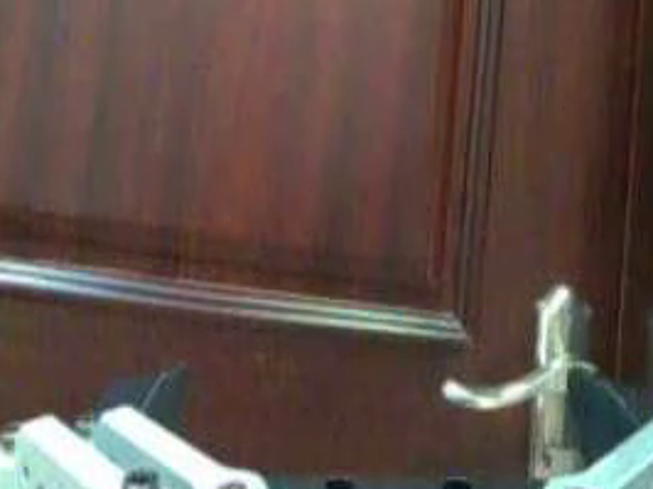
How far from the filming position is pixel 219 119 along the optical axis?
56.4 centimetres

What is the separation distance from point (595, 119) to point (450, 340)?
0.167 m

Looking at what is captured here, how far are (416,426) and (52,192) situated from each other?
0.926 ft

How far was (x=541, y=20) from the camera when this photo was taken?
0.587 metres

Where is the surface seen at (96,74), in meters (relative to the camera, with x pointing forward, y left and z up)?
(0.552, 0.160, 0.090)

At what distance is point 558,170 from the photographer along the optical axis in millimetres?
593

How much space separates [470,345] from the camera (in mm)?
585

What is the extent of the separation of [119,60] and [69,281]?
11.9 cm

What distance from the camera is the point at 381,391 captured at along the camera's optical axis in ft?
1.898

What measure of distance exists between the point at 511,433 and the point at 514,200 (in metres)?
0.127

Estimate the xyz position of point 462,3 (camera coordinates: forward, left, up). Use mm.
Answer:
(581, -102, 136)

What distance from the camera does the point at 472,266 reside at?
1.930 feet

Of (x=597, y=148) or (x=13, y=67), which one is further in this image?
(x=597, y=148)

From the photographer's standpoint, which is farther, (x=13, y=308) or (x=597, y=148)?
(x=597, y=148)

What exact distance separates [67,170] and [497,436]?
33.5 centimetres

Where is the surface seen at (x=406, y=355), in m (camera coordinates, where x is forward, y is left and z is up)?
(0.579, -0.057, -0.057)

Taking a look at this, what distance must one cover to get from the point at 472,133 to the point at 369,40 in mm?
92

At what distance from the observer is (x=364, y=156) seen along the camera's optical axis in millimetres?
578

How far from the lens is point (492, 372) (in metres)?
0.590

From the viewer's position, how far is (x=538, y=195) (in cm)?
59.2
